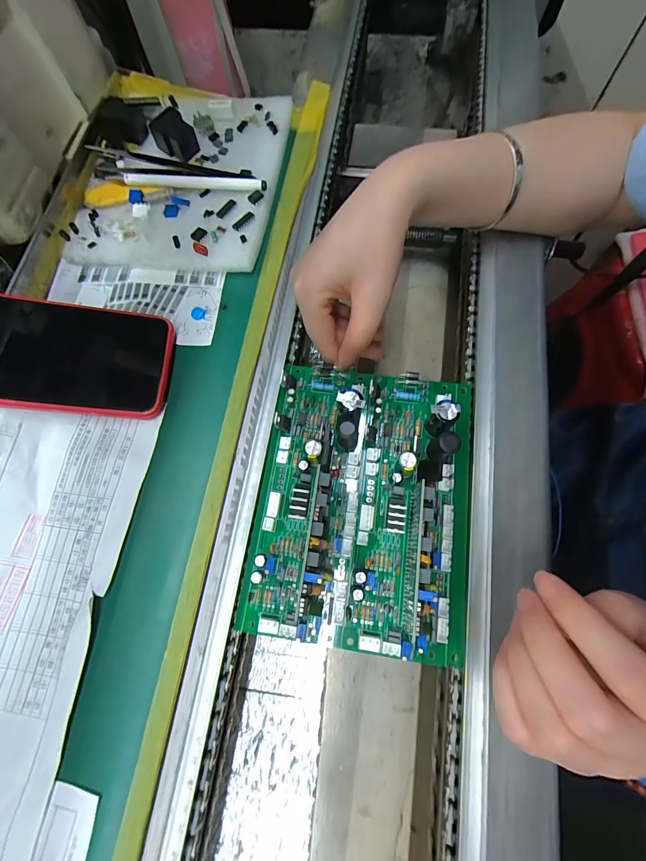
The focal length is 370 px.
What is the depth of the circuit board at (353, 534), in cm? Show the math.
Edges: (353, 371), (353, 650)
Actual size: about 17.5 cm
Apparent size = 650 - 371 = 279 px
Distance from the camera = focal length * actual size / apparent size = 370 * 17.5 / 279 = 23.2 cm
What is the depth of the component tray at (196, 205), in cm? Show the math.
Edges: (66, 260), (290, 99)
Actual size: about 22.5 cm
Apparent size = sqrt((290 - 66)^2 + (260 - 99)^2) = 276 px
Distance from the camera = focal length * actual size / apparent size = 370 * 22.5 / 276 = 30.2 cm
